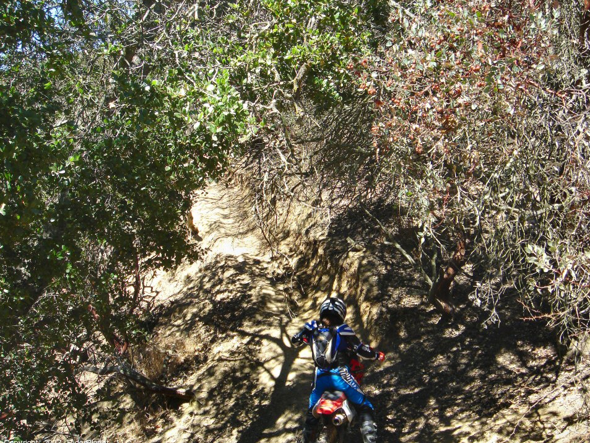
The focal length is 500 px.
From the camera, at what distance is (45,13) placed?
4738 millimetres

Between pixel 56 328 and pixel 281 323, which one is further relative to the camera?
pixel 281 323

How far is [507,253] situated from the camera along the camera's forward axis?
4.59 meters

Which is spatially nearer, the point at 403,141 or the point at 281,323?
the point at 403,141

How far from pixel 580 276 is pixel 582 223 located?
407 millimetres

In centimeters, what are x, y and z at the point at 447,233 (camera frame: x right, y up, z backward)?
(251, -20, -816)

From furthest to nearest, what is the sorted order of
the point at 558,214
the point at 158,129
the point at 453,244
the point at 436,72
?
the point at 453,244 > the point at 158,129 > the point at 436,72 > the point at 558,214

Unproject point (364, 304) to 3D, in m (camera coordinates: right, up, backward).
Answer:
(1.14, -1.35, -8.11)

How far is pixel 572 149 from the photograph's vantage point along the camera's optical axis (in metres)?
4.00

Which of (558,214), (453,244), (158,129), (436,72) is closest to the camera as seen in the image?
(558,214)

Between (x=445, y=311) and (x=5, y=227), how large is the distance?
217 inches

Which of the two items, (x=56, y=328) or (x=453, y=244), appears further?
(x=453, y=244)

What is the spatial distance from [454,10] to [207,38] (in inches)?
140

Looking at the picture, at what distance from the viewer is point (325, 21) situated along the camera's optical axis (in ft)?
20.1

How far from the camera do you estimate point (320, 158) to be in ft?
27.6

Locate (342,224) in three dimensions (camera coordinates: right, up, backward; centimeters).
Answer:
(100, -6, -1052)

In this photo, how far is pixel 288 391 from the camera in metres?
7.27

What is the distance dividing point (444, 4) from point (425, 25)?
0.35 metres

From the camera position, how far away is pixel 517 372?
18.4 feet

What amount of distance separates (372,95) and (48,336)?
4.37 meters

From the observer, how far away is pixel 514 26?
15.0 feet

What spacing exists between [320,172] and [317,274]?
2.38 m

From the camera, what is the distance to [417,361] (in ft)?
21.8
